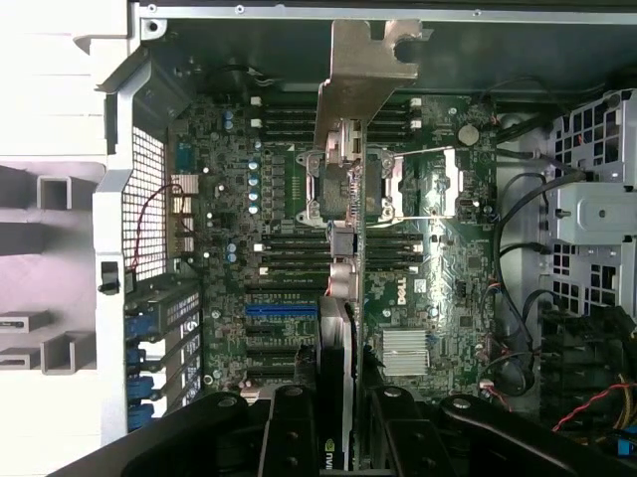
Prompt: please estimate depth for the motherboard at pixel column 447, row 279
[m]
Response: 0.380

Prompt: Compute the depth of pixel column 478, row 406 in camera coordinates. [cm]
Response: 9.8

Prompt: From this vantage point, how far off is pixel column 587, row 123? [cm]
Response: 34.3

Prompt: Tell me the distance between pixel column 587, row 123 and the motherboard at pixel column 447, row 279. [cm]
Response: 18.5

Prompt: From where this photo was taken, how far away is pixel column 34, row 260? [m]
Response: 0.385

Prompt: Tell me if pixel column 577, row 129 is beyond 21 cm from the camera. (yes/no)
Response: Yes.

